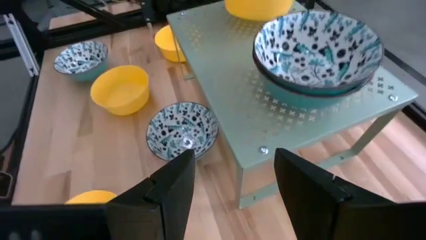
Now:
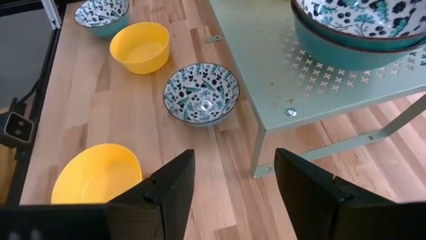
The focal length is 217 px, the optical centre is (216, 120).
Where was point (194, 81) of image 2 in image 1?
[174, 119]
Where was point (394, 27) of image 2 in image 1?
[339, 69]
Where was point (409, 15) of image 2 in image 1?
[349, 60]
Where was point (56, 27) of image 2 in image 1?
[34, 74]
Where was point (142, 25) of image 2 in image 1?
[121, 69]
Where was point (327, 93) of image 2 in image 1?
[293, 128]
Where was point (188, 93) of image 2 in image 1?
[169, 131]
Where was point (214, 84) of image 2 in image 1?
[194, 120]
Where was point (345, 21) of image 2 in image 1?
[301, 64]
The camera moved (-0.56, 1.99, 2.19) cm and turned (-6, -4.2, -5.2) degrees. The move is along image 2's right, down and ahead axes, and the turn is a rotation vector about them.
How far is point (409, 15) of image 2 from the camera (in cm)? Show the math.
Same point in image 1: (349, 60)
Lens distortion: small
Corrected for the turn = (349, 60) rotated by (6, 4.2, 5.2) degrees = (384, 45)
Parallax in y = 45 − 15 = 30 px
Pixels from centre = 45 − 120 = -75 px
Depth = (focal length × move down − pixels from centre × move ahead) ÷ parallax = (217 × 1.99 − (-75) × 2.19) ÷ 30 = (431.83 − (-164.25)) ÷ 30 = 596.08 ÷ 30 = 19.9 cm
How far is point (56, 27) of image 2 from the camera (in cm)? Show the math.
Same point in image 1: (34, 74)
Lens distortion: small
Corrected for the turn = (34, 74) rotated by (6, 4.2, 5.2) degrees = (60, 38)
Parallax in y = 38 − 27 = 11 px
Pixels from centre = 38 − 120 = -82 px
Depth = (focal length × move down − pixels from centre × move ahead) ÷ parallax = (217 × 1.99 − (-82) × 2.19) ÷ 11 = (431.83 − (-179.58)) ÷ 11 = 611.41 ÷ 11 = 55.6 cm
